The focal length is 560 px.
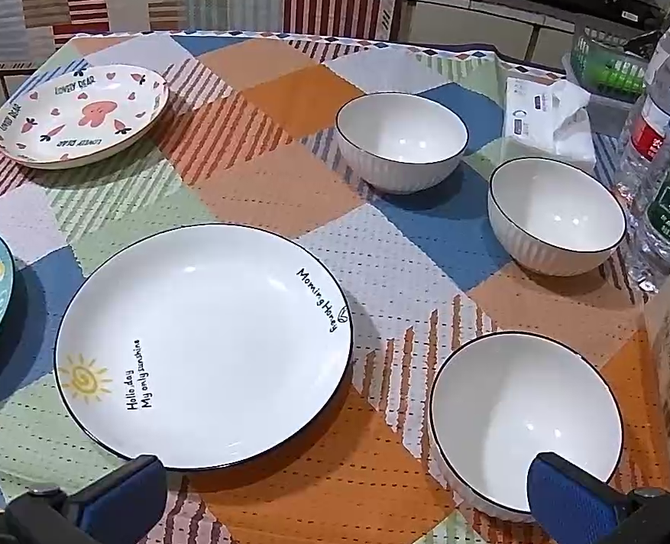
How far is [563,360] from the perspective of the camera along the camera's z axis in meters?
0.342

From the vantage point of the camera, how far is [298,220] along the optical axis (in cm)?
49.8

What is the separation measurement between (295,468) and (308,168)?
305 millimetres

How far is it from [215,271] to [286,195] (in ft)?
0.399

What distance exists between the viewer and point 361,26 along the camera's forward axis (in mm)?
1439

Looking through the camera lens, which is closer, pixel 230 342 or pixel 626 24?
pixel 230 342

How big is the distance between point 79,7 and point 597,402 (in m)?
1.678

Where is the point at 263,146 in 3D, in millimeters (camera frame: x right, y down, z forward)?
(-73, -129, 572)

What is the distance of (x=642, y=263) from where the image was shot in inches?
17.97

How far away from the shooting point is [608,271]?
477 millimetres

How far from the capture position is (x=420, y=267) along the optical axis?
46.6 centimetres

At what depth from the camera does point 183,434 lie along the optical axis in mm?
343

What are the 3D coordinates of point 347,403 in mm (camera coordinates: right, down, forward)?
(9, 87, 375)

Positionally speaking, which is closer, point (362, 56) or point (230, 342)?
point (230, 342)

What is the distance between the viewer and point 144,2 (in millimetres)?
1420

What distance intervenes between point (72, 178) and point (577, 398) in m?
0.496

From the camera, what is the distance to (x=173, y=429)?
346 mm

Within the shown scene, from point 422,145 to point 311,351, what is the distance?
0.258 metres

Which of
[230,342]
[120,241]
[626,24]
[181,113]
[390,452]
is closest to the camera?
[390,452]

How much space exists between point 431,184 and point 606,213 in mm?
157

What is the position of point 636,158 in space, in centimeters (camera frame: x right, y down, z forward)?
(30.9, -12.4, 52.5)

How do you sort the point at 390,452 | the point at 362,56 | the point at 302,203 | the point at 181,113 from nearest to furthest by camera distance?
1. the point at 390,452
2. the point at 302,203
3. the point at 181,113
4. the point at 362,56

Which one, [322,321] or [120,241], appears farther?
[120,241]
